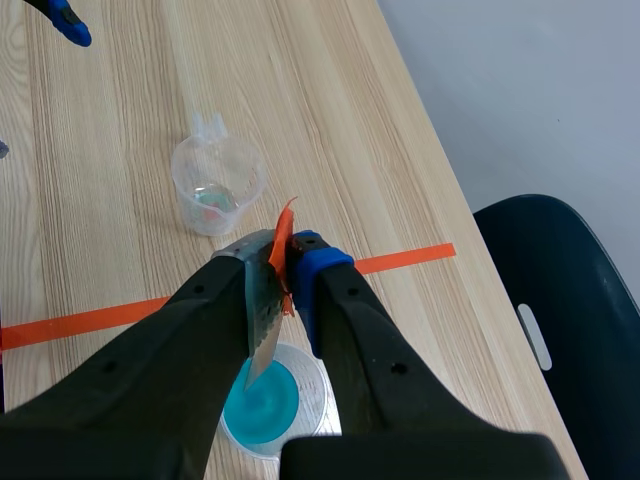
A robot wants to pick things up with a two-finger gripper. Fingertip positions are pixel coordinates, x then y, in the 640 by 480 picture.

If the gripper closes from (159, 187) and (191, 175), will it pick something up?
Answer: Yes

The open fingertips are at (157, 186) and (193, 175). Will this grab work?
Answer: Yes

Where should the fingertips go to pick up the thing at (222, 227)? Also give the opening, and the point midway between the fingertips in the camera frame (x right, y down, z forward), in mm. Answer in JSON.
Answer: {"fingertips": [[159, 192], [192, 176]], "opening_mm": 39, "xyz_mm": [-159, -57, 415]}

